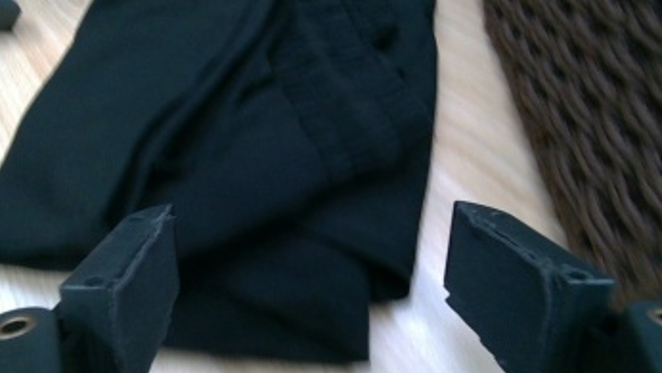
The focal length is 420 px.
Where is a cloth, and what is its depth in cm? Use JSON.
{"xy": [232, 104], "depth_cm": 19.0}
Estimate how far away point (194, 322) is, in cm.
14.3
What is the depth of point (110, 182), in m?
0.163
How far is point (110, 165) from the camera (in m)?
0.168
